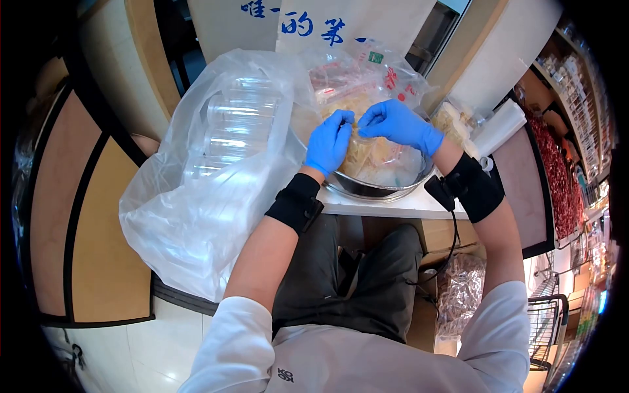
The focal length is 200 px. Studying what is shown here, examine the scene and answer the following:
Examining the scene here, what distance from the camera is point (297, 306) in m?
0.43

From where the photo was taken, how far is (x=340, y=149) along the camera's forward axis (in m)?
0.34

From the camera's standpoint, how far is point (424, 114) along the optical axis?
562 mm

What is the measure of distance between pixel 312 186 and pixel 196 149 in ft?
0.88

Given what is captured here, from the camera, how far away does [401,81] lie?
1.621 ft

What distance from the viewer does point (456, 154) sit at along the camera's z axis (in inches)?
9.97

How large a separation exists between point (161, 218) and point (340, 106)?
1.617ft

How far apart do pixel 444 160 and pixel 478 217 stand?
0.369 ft

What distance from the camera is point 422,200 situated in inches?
20.36

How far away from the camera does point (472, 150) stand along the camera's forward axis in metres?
0.43

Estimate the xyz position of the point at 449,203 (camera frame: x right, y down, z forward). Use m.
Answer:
(0.238, 0.015, 0.311)

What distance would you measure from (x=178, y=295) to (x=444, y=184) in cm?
112.8

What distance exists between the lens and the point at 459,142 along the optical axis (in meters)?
0.47

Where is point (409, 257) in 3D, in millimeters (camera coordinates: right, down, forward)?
(267, 181, 524)

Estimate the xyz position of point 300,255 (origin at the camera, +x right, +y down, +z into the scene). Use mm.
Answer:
(-43, 149, 480)

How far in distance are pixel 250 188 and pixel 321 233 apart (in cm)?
27.4

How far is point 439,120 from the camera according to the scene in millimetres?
531

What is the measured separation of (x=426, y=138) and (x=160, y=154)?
512mm
